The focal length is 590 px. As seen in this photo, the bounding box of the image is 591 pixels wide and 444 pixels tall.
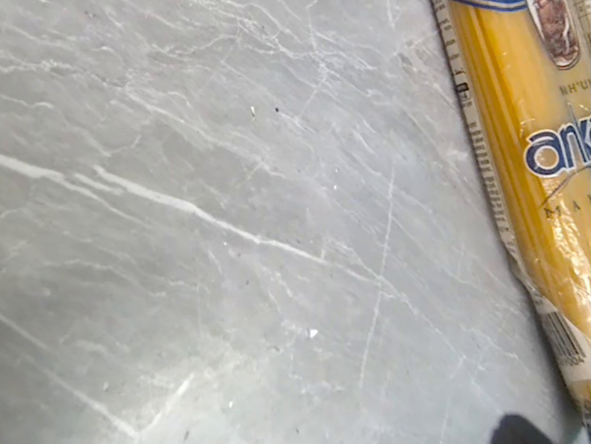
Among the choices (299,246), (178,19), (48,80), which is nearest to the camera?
(48,80)

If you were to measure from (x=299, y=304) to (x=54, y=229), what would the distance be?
83 millimetres

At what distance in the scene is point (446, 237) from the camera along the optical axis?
25.3 centimetres

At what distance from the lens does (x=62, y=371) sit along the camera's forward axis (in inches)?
5.95

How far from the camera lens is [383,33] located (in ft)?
0.801

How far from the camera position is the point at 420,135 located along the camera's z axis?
0.250 meters

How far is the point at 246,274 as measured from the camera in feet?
0.620

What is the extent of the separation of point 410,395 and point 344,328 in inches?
1.42

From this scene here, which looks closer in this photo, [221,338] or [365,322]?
[221,338]

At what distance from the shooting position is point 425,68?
25.8 cm

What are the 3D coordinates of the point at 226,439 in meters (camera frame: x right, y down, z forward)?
(-0.021, 0.056, 0.180)

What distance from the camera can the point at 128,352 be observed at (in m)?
0.163

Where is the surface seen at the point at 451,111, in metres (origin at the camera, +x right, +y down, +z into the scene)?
(0.066, -0.046, 0.266)

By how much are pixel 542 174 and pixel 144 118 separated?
16.7 cm

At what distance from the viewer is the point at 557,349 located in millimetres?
275

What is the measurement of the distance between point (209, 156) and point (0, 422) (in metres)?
0.088

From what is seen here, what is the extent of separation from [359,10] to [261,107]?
0.223ft

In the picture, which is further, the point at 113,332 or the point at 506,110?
the point at 506,110

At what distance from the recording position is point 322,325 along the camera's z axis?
0.679ft

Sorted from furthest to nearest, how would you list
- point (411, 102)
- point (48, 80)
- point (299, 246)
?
point (411, 102), point (299, 246), point (48, 80)

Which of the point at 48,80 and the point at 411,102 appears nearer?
the point at 48,80

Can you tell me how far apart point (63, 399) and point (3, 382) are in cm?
1.6

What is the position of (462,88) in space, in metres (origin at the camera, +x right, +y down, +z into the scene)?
(0.071, -0.056, 0.267)
